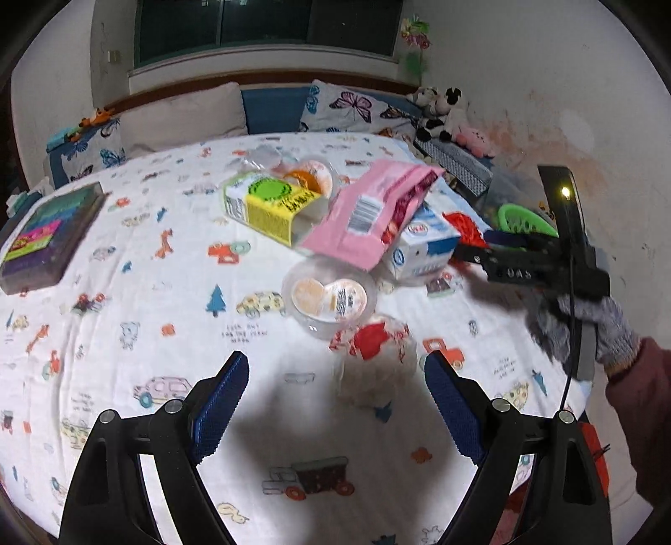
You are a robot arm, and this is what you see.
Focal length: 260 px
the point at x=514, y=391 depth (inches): 7.0
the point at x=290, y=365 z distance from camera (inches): 7.0
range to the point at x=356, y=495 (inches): 4.8
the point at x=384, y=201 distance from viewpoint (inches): 7.2
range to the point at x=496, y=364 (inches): 7.6
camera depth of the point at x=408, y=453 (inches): 5.6
